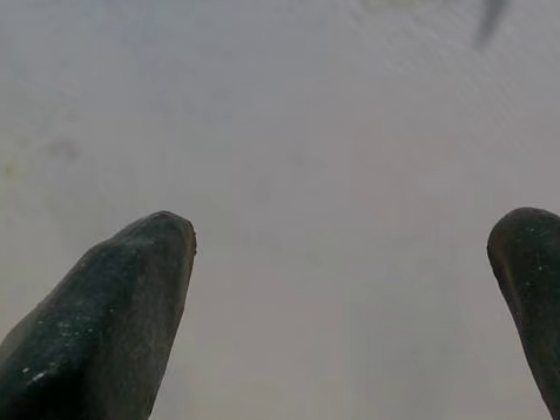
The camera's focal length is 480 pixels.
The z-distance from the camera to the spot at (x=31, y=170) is 35 cm.
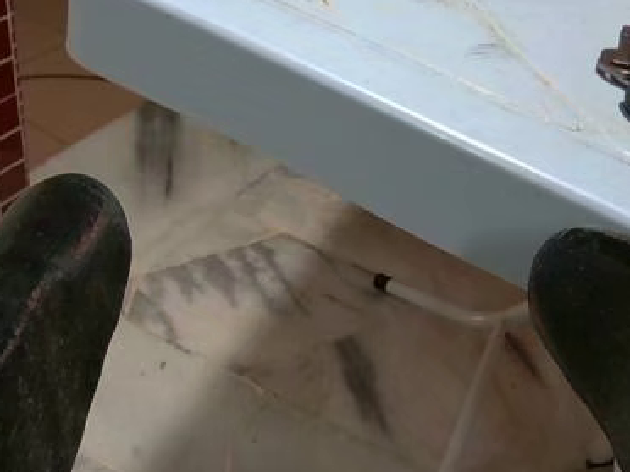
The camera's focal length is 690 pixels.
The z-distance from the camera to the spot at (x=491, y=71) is 25 cm.
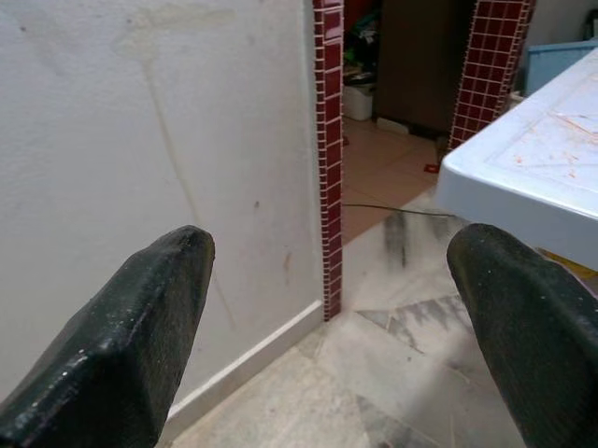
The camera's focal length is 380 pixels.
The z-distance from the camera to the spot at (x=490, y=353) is 8 cm.
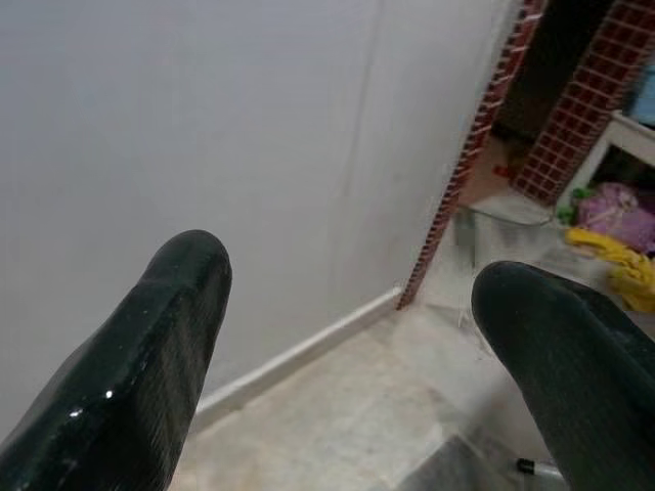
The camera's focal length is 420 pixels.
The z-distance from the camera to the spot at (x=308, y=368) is 97 cm.
